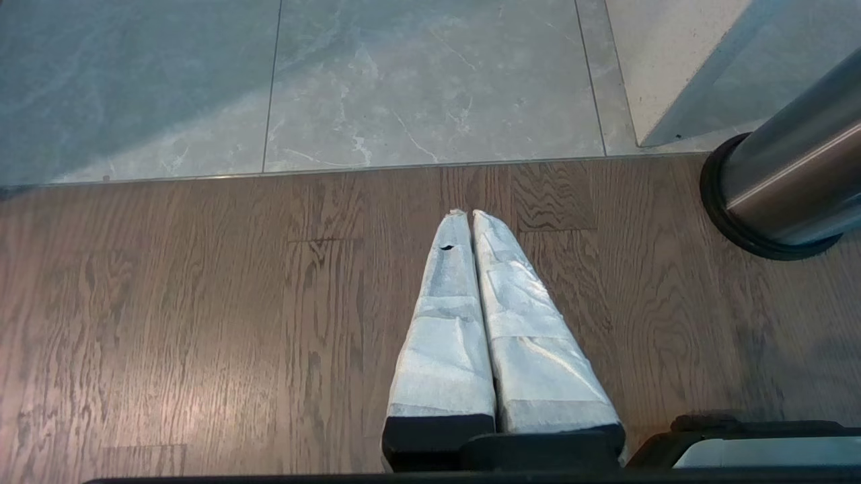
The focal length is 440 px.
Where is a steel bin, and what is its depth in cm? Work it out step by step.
Pixel: (779, 182)
Endpoints: (773, 116), (850, 228)
Apparent size = √((850 − 773)² + (228 − 116)²) = 136 px
Real size ≈ 18.7 cm
Distance from the camera = focal length × real size ÷ apparent size = 440 × 18.7 ÷ 136 = 60.5 cm
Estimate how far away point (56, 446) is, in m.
0.656
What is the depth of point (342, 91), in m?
0.849
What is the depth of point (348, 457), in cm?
64.2
